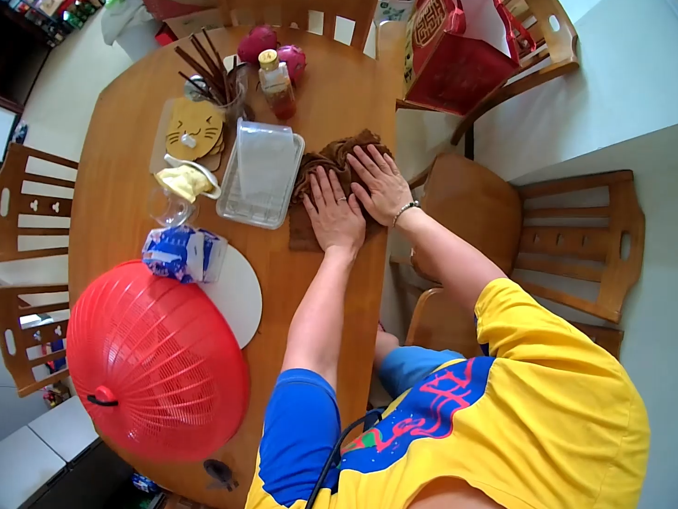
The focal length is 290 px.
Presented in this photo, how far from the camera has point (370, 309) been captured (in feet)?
1.843

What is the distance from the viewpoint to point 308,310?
1.228 ft

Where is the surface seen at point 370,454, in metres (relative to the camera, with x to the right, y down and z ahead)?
(0.034, 0.215, 0.251)

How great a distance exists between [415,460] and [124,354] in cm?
46.1

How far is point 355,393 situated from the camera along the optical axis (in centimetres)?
56.0

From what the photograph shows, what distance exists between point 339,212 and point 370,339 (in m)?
0.262

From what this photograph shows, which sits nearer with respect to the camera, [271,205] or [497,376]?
[497,376]

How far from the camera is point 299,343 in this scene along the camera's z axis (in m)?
0.336

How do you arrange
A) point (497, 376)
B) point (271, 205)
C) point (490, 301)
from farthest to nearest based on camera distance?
point (271, 205) > point (490, 301) > point (497, 376)

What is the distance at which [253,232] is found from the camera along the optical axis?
1.818 ft

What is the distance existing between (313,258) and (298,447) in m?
0.371

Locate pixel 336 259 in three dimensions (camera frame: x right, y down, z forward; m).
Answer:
(-0.004, 0.008, 0.476)

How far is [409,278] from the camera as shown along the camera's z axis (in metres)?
1.315

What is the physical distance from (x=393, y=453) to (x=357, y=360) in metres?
0.314

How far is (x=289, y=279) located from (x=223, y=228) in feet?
0.573

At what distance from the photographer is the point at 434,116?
1413 mm

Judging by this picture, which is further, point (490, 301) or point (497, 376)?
point (490, 301)

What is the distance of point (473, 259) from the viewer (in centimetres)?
38.1

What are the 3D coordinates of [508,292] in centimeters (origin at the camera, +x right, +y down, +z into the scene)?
(21.6, 4.8, 31.4)

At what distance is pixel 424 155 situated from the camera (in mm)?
1582

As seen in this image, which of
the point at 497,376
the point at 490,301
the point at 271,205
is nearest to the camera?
the point at 497,376

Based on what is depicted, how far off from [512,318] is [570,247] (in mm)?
681
